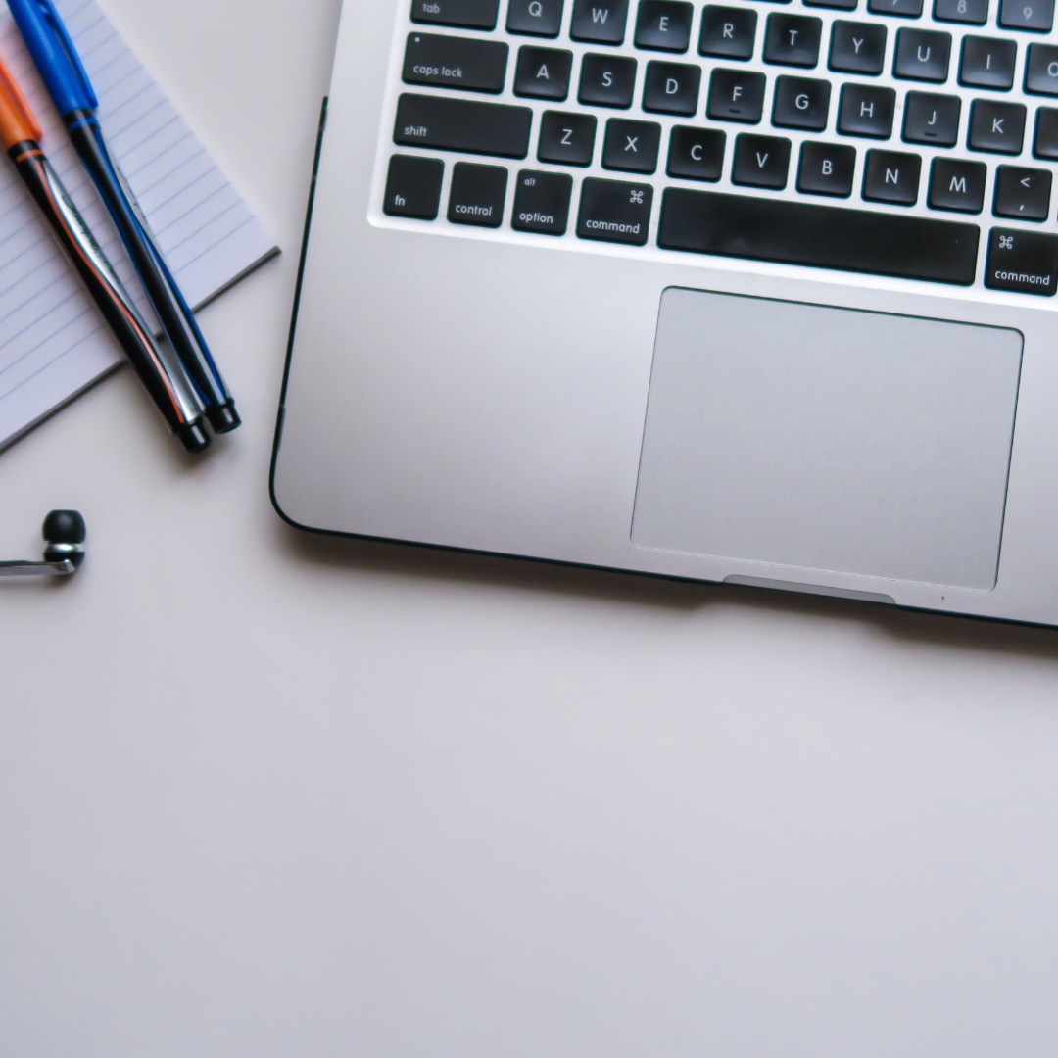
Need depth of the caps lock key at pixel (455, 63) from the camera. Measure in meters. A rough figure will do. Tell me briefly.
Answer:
The camera is 0.33 metres from the caps lock key at pixel (455, 63).
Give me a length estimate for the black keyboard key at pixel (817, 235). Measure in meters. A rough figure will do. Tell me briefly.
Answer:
I'd put the black keyboard key at pixel (817, 235) at 0.09 metres.
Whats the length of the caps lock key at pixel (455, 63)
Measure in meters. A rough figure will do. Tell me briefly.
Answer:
I'd guess 0.03 metres.
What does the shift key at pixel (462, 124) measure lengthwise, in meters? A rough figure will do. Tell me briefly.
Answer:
Best guess, 0.04 metres.
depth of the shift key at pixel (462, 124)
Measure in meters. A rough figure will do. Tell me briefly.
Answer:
It's about 0.33 metres away.
